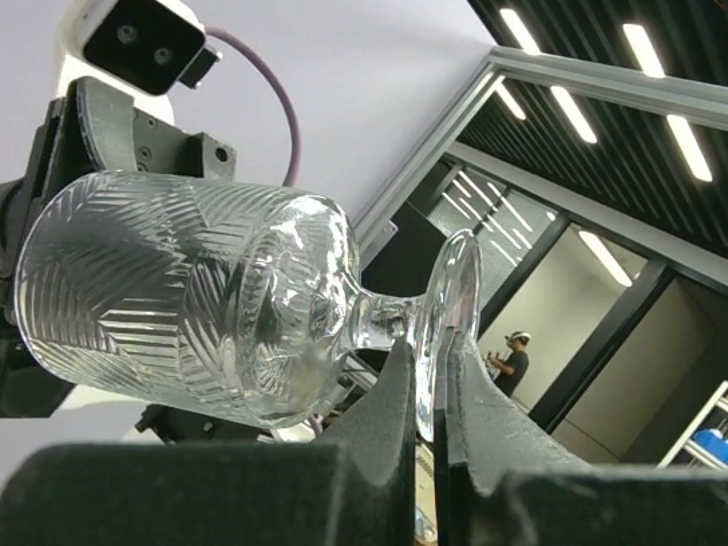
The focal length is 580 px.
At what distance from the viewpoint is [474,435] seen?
8.0 centimetres

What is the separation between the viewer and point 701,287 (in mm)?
3869

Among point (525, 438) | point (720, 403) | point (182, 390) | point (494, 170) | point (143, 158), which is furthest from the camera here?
point (494, 170)

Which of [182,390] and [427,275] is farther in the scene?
[427,275]

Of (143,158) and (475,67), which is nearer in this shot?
(143,158)

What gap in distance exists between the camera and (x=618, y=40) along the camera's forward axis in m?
2.56

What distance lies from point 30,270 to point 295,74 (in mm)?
633

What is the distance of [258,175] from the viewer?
781 millimetres

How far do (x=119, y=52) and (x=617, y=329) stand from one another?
4238 mm

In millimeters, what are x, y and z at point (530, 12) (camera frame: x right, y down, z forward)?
(880, -1376, 2950)

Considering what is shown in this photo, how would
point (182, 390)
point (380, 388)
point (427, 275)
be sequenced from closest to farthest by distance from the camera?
1. point (380, 388)
2. point (182, 390)
3. point (427, 275)

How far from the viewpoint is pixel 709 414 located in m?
3.18

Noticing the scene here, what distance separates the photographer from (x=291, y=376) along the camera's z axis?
0.15 meters

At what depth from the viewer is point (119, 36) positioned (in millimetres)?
274

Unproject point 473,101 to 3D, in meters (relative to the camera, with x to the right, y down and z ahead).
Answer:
(0.163, -0.255, 0.843)

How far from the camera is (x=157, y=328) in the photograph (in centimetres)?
14.8

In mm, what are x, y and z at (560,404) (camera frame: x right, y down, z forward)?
(1420, 954, 4043)

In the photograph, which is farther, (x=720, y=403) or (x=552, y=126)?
(x=552, y=126)

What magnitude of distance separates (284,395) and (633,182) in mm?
4146

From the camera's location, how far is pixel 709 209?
3316mm

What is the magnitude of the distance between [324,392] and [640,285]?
14.356 ft

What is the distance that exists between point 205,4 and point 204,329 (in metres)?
0.63

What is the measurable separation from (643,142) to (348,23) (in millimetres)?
3085
